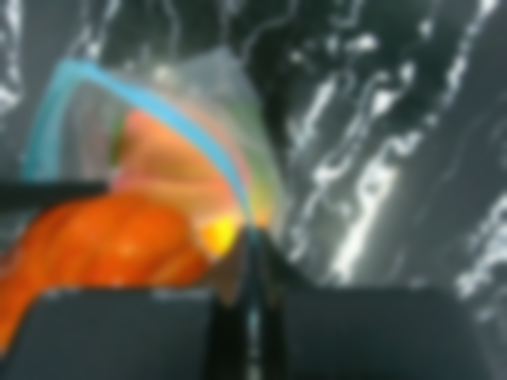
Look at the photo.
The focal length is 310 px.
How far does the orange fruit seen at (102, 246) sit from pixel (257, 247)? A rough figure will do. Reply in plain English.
It comes to 52 mm.
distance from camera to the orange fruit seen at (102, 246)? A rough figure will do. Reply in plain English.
Maybe 93 mm.
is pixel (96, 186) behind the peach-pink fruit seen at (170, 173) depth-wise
Nope
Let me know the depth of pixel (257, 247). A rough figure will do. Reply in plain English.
It's about 116 mm away.
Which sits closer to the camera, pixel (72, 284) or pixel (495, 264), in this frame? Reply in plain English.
The closer one is pixel (72, 284).
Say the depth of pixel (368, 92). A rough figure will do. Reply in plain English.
Around 256 mm.
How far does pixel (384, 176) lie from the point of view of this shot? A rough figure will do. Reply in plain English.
Pixel (384, 176) sits about 275 mm away.
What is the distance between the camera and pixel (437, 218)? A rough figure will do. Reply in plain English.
That's 283 mm.
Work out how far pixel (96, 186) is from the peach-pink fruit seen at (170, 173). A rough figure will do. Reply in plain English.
Approximately 47 mm.
